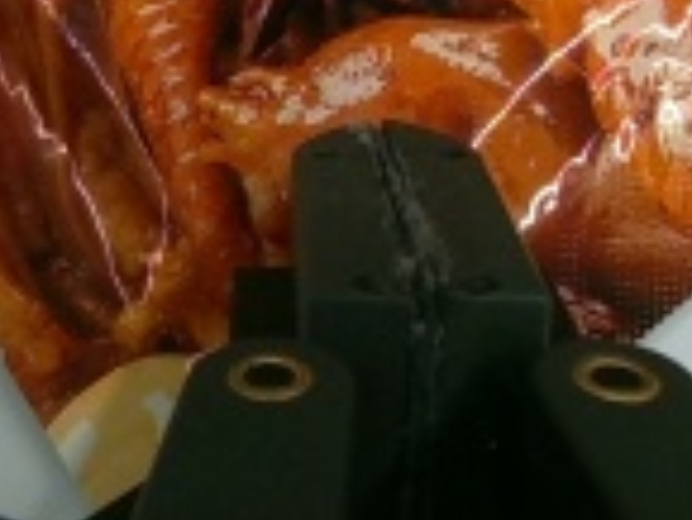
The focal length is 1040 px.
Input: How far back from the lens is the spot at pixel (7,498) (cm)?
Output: Close to 11cm.
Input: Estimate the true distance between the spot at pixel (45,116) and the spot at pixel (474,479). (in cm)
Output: Just about 6cm.
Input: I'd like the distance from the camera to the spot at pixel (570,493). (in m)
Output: Estimated at 0.07m.
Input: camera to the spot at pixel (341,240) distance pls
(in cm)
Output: Looks like 8cm.
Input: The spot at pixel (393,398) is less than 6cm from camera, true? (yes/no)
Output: No.
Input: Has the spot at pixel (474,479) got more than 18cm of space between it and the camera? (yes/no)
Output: No.
